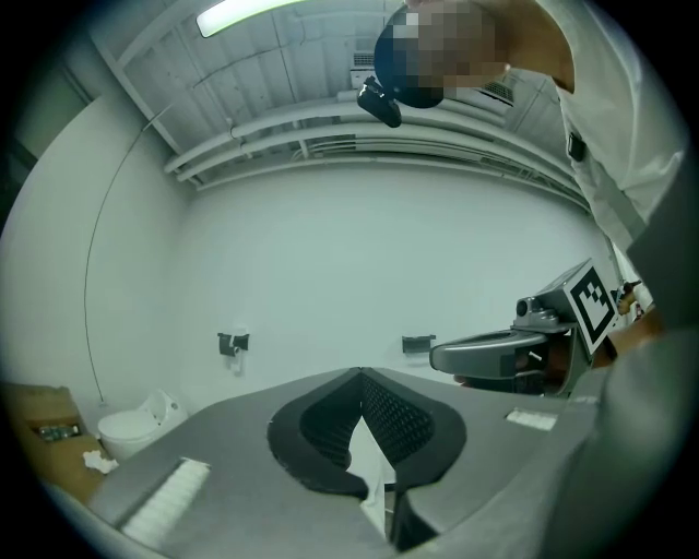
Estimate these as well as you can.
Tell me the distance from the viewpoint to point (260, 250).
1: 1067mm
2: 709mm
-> 1
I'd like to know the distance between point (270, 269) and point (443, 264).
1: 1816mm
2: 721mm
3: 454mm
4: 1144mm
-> 4
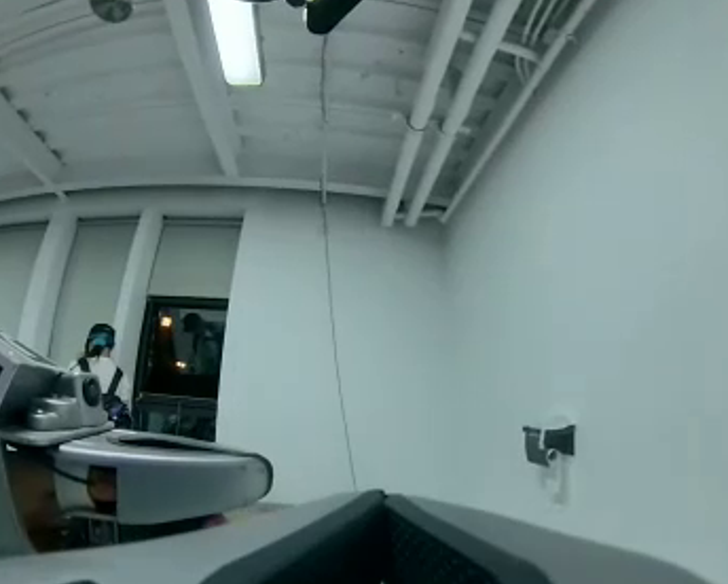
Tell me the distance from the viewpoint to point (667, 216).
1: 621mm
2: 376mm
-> 1
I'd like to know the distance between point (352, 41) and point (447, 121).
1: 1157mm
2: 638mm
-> 2
